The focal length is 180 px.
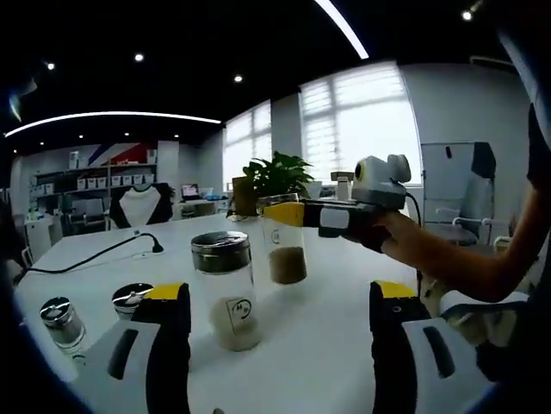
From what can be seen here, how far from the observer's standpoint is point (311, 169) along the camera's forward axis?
2686mm

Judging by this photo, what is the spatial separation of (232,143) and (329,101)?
2490 millimetres

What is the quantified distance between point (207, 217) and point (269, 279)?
922mm

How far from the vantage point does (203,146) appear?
4865 millimetres

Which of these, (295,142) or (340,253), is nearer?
(340,253)

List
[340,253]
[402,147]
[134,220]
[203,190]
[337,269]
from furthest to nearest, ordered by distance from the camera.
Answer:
1. [203,190]
2. [402,147]
3. [134,220]
4. [340,253]
5. [337,269]

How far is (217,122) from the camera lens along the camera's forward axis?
3.714 m

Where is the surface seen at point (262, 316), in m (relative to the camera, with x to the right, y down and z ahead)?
(-0.025, 0.146, 0.206)

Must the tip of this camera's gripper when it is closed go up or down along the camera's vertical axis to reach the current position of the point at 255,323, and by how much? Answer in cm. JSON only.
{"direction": "down", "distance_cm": 6.6}

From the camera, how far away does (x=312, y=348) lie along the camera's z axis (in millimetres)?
142

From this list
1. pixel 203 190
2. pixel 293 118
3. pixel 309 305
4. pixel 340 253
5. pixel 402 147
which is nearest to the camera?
pixel 309 305

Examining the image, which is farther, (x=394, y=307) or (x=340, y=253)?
(x=340, y=253)

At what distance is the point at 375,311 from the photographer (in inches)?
2.90

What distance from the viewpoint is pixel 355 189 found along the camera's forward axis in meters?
0.243

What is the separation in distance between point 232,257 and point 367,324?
17.8cm

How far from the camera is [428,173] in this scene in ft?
4.508

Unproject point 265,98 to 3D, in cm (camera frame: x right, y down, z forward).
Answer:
(-30.4, -208.2, 310.2)

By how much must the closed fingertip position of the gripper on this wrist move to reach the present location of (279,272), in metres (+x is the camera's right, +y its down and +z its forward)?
(0.000, 0.039, 0.108)

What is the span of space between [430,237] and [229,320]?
245mm

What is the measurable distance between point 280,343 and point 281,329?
24 millimetres

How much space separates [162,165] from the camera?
4.109m

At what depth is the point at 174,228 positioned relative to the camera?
0.780 meters

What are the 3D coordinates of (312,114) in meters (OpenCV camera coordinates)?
(0.498, -1.419, 2.549)

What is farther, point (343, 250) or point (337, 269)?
point (343, 250)

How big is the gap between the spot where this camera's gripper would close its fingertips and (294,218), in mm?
86

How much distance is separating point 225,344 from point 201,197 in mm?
3539

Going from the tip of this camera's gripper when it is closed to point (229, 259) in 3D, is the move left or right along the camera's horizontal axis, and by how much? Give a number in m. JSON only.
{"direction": "left", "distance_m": 0.038}
